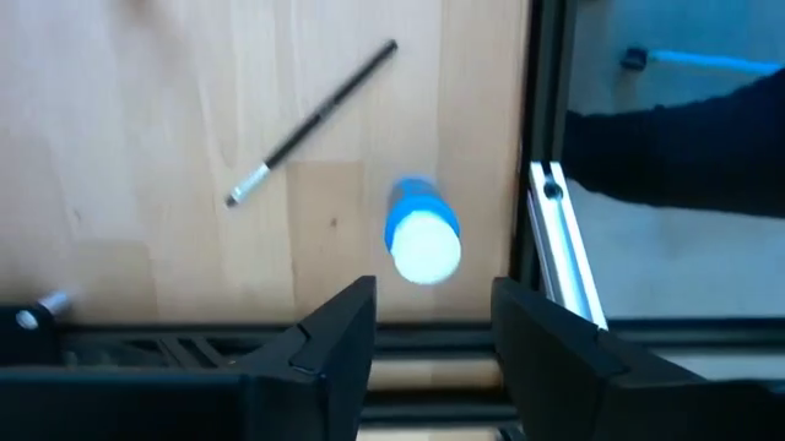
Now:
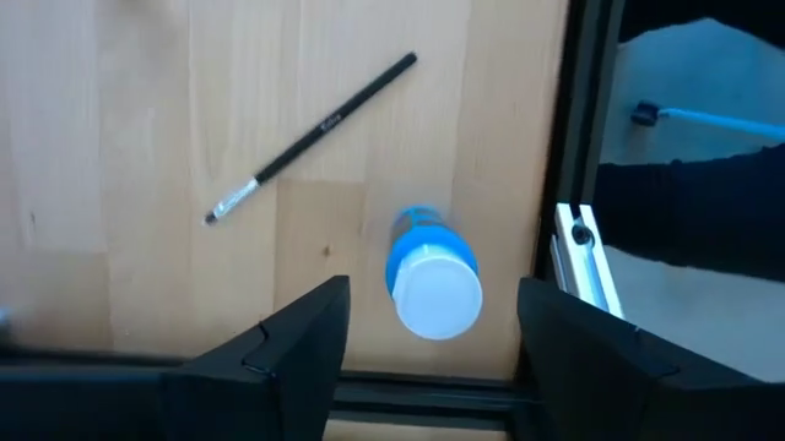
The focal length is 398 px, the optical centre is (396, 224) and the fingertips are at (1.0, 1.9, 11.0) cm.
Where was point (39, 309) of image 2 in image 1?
[94, 290]
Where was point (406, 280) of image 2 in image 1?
[401, 244]
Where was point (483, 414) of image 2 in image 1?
[476, 348]
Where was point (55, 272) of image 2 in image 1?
[103, 259]
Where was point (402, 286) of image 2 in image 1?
[399, 248]
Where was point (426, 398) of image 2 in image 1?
[429, 337]
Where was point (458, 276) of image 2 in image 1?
[443, 236]
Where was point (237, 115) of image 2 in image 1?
[244, 109]
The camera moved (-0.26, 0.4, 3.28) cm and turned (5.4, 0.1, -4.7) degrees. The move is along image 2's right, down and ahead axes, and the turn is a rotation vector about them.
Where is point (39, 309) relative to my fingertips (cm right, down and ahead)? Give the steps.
Same point in image 1: (94, 290)
Lens distortion: small
Corrected for the turn = (94, 290) rotated by (-5.4, -0.1, 4.7) degrees = (82, 304)
Disparity in x = 82 - 39 = 43 px
Pixels from centre = 82 - 396 = -314 px
Depth = (focal length × move right - pixels from centre × move ahead) / disparity = (398 × (-0.26) - (-314) × 3.28) / 43 = (-103.48 - (-1029.92)) / 43 = 926.44 / 43 = 21.5 cm
Right of the camera ≈ -19.5 cm
Down from the camera ≈ 4.7 cm
Offset = (right, down, depth) - fingertips = (-19.5, 4.7, 21.5) - (1.0, 1.9, 11.0) = (-20.5, 2.8, 10.5) cm
Between the fingers? no
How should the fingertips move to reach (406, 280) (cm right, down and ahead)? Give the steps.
Same point in image 1: (401, 244)
Lens distortion: small
Corrected for the turn = (401, 244) rotated by (-5.4, -0.1, 4.7) degrees = (397, 282)
Disparity in x = 397 - 406 = -9 px, too small to triangulate
Estimated depth ≈ 12.1 cm
Right of the camera = (x - centre x) × depth / focal length = (406 - 396) × 12.1 / 398 = 0.3 cm
Down from the camera = (y - centre y) × depth / focal length = (280 - 224) × 12.1 / 398 = 1.7 cm
Offset = (right, down, depth) - fingertips = (0.3, 1.7, 12.1) - (1.0, 1.9, 11.0) = (-0.7, -0.2, 1.1) cm
Between the fingers? maybe
